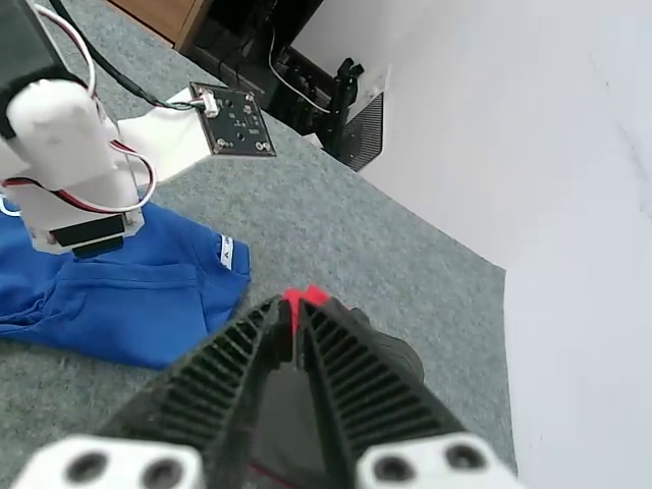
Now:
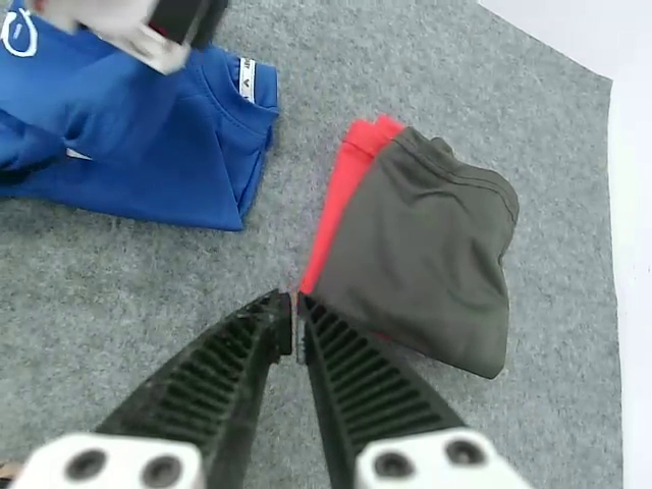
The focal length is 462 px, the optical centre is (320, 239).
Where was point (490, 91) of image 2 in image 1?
[405, 271]
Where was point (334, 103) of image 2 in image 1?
[274, 271]
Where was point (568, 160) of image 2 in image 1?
[471, 333]
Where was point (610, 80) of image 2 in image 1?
[504, 270]
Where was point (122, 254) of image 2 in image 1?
[65, 392]
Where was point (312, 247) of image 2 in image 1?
hidden
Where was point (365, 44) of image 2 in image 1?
[304, 226]
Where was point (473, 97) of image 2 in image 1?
[391, 274]
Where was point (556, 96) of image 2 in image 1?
[460, 279]
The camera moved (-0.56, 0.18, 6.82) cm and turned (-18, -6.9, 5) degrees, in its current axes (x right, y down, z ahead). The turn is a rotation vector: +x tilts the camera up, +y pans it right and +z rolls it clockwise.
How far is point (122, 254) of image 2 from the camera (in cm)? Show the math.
Same point in image 1: (65, 392)
Lens distortion: small
Corrected for the turn = (65, 392) rotated by (18, 6.9, -5) degrees = (152, 255)
Parallax in x = 152 - 122 = 30 px
Pixels from centre = 152 - 320 = -168 px
Depth = (focal length × move right - pixels from centre × move ahead) / parallax = (462 × (-0.56) - (-168) × 6.82) / 30 = (-258.72 - (-1145.76)) / 30 = 887.04 / 30 = 29.6 cm
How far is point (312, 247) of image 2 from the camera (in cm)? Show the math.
Same point in image 1: hidden, so can't triangulate
Estimated depth ≈ 35.8 cm
